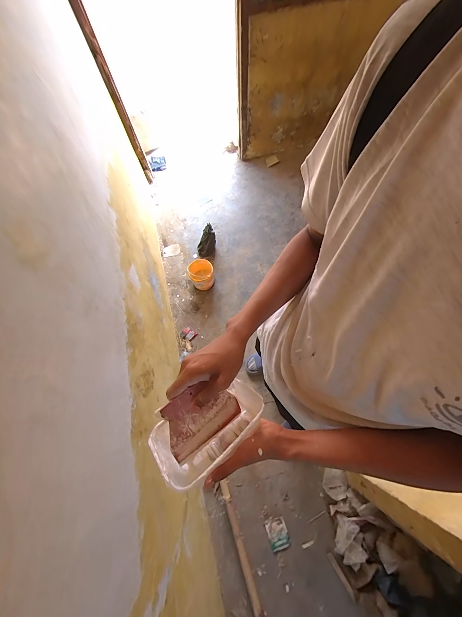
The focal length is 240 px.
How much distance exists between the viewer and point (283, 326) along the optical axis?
45.8 cm

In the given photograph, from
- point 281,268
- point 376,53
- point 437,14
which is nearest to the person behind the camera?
point 437,14

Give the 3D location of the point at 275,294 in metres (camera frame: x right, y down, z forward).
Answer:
(0.076, -0.024, 0.411)

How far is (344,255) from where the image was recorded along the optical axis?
256mm

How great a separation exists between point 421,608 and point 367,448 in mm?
1243

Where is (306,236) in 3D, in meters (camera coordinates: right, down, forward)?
(0.135, -0.129, 0.431)

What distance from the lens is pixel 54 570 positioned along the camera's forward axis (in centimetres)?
35.2

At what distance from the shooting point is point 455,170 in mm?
152

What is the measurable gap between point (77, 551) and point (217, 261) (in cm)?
149.7

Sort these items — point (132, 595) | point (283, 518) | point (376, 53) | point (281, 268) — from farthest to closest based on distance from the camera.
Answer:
point (283, 518), point (132, 595), point (281, 268), point (376, 53)

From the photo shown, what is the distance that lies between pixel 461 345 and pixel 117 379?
0.71 metres

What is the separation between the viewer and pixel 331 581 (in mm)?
1107

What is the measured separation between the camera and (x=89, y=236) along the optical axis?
71.2 centimetres

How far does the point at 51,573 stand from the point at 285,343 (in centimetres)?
48.8

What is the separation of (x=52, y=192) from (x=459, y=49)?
2.399 feet

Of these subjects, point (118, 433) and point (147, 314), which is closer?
point (118, 433)

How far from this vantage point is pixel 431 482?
0.32 metres

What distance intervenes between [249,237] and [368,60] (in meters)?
1.60

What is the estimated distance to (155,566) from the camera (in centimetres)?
61.1

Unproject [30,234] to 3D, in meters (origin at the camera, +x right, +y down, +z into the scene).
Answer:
(-0.392, -0.144, 0.471)

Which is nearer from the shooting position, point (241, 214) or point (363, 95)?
point (363, 95)

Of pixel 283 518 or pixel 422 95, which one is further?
pixel 283 518

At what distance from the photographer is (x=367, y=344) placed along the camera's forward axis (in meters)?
0.27
